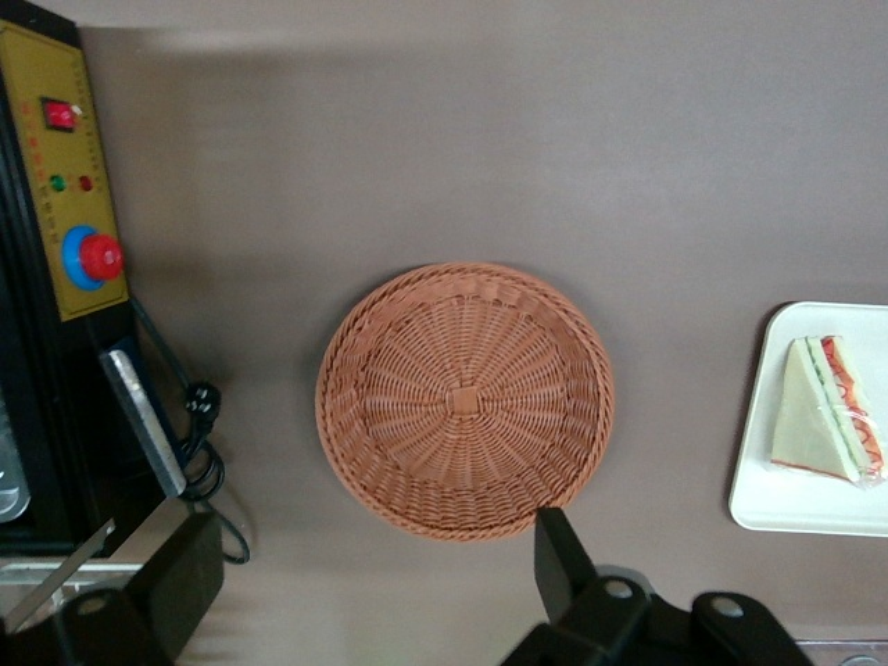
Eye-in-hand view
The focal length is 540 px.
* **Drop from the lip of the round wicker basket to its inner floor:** 4 centimeters
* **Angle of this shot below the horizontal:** 76°
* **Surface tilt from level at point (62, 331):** 84°
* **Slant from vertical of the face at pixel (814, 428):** 18°
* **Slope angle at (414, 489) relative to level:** 46°
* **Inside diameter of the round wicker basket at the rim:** 28 centimeters
